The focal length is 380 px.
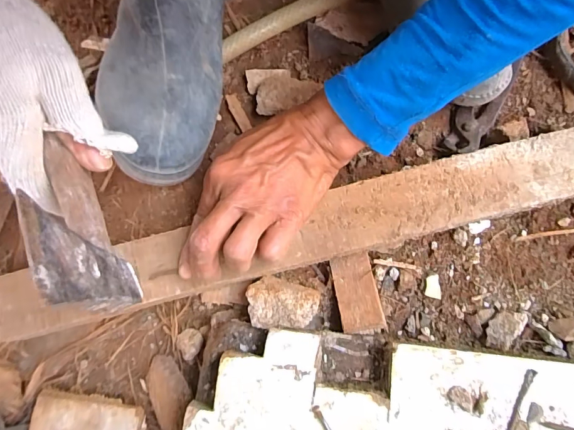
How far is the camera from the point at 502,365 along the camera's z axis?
27.7 cm

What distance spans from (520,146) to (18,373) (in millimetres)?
467

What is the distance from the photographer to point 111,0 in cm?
42.4

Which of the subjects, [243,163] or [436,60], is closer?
[436,60]

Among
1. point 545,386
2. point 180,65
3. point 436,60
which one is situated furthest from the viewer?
point 180,65

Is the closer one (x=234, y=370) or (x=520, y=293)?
(x=234, y=370)

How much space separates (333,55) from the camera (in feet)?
1.277

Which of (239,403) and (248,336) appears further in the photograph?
(248,336)

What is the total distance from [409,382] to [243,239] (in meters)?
0.163

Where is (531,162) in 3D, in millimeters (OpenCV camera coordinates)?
(203, -44, 303)

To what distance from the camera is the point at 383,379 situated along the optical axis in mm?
296

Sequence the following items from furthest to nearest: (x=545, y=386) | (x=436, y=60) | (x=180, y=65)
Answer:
1. (x=180, y=65)
2. (x=545, y=386)
3. (x=436, y=60)

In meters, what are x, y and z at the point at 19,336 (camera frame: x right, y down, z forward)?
(-0.217, 0.100, 0.330)

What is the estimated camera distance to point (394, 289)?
34.0 cm

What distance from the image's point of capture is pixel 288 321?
1.018ft

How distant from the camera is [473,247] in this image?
338 millimetres

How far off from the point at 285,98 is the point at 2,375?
34.0cm

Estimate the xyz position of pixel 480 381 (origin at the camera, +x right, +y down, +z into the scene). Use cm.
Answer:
(14.5, 12.4, 27.5)

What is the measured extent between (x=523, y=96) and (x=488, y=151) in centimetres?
11.5

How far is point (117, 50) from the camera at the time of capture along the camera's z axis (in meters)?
0.345

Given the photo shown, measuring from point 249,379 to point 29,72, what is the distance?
24.4 cm

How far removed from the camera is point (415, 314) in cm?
33.7

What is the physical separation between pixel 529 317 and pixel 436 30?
0.256 meters
